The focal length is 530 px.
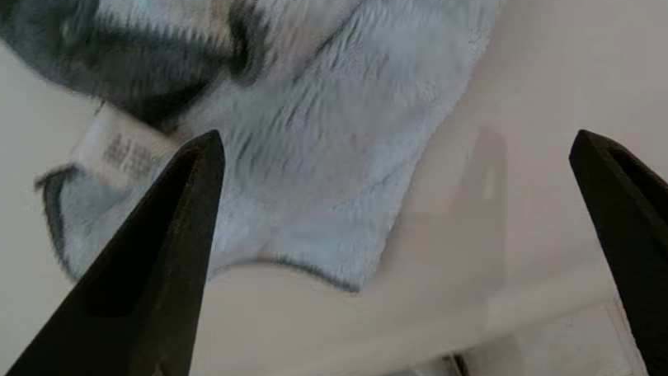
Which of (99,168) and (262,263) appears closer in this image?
(99,168)

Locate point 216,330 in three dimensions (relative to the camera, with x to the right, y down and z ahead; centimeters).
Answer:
(-4.9, 6.0, 23.0)

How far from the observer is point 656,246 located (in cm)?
8.6

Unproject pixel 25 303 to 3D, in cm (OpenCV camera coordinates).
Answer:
(-13.9, 5.2, 24.9)

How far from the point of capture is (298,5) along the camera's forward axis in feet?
0.495

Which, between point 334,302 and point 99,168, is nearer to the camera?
point 99,168

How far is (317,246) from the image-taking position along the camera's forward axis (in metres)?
0.193

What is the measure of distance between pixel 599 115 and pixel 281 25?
0.106 meters

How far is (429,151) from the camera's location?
18.7cm

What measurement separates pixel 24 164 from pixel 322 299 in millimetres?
135

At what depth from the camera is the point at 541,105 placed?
17.3cm

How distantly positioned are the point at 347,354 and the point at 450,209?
0.074 meters

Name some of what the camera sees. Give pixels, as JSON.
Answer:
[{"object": "towel", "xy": [297, 59]}]

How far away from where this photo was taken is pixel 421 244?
0.198 meters

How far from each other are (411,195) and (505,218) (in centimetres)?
3.4

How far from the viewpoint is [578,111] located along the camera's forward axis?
0.170 meters

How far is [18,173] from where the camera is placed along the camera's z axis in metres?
0.227
